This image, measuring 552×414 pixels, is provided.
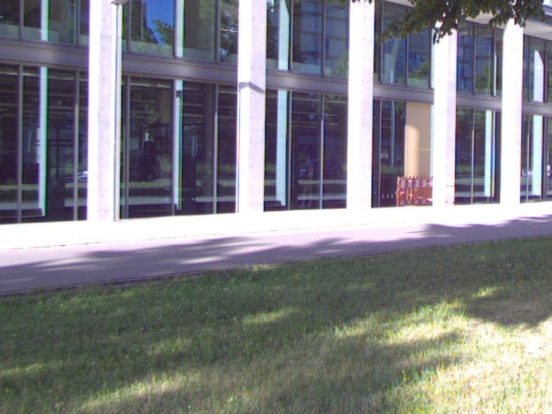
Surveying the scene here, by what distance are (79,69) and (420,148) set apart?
39.4ft

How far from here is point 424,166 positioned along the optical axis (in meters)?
23.0

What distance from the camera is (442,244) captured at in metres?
11.7

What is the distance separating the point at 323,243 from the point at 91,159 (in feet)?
19.1

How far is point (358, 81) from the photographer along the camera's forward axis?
1848 cm

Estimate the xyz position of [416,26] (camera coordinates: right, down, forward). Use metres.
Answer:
(1.77, -2.18, 8.03)

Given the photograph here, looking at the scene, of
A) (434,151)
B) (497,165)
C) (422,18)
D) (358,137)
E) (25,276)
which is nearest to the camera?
(422,18)

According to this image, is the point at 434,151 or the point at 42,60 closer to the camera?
the point at 42,60

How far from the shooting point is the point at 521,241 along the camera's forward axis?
1199 centimetres

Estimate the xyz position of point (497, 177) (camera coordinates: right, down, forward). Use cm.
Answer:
(971, -121, 2791)

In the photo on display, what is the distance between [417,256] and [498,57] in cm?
2009

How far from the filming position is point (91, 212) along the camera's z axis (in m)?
14.6

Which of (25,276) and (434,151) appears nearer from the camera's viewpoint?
(25,276)

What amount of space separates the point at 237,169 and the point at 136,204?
12.2ft

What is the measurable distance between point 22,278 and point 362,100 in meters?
12.2

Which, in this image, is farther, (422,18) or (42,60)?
(42,60)

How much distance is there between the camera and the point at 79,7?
15806mm

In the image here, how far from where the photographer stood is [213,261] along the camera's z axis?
9543mm

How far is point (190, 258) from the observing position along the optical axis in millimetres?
9789

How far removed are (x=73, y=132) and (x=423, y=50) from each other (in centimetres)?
1448

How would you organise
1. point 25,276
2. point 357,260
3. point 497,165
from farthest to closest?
point 497,165 → point 357,260 → point 25,276

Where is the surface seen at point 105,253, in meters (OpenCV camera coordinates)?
(-2.53, 0.65, 10.23)

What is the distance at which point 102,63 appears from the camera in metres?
14.2
